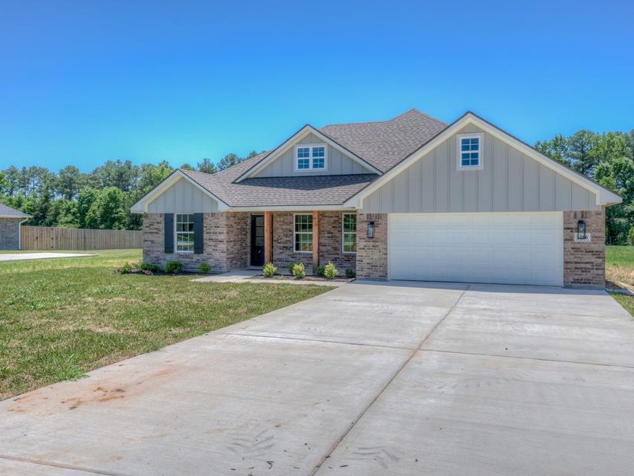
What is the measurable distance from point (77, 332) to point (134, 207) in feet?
39.9

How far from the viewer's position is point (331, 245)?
702 inches

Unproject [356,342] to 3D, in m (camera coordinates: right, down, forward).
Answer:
(0.60, 1.60, 7.22)

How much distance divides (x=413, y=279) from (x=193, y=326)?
28.6 feet

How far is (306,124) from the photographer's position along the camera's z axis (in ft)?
62.0

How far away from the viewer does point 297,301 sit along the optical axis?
11533mm

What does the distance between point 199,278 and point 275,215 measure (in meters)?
3.96

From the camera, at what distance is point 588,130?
54713mm

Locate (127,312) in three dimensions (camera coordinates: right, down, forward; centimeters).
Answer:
(-390, 152, 968)

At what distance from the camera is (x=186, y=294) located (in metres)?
12.5

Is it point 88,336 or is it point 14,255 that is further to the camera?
point 14,255

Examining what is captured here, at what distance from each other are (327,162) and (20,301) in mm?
11727

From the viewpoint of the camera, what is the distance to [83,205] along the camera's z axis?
183 ft

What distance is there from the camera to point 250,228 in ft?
64.2

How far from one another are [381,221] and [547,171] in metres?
5.16

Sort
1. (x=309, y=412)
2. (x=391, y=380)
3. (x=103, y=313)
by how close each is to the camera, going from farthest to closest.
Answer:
(x=103, y=313)
(x=391, y=380)
(x=309, y=412)

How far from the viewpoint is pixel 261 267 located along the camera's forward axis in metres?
19.4

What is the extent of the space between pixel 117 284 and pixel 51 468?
1198 cm

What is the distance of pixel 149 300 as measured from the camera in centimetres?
1141

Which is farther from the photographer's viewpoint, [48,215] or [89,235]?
[48,215]

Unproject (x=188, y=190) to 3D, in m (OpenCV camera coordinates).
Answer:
(-5.03, -1.84, 18.41)

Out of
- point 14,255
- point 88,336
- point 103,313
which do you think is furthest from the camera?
point 14,255

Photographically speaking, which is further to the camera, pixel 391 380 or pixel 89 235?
pixel 89 235
